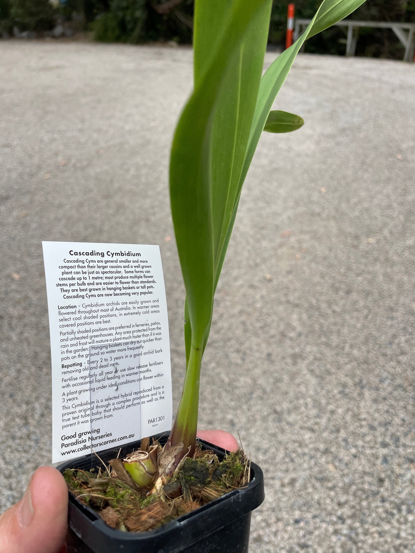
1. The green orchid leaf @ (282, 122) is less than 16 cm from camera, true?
no
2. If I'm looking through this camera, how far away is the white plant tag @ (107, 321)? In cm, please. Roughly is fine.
36 cm or so.
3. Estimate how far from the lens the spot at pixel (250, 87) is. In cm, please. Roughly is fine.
30 cm.
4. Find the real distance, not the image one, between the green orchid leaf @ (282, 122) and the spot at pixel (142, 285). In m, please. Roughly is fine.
0.13 m
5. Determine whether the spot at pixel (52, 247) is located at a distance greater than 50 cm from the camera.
no
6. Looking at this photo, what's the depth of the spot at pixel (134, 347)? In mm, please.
It's about 372 mm away.
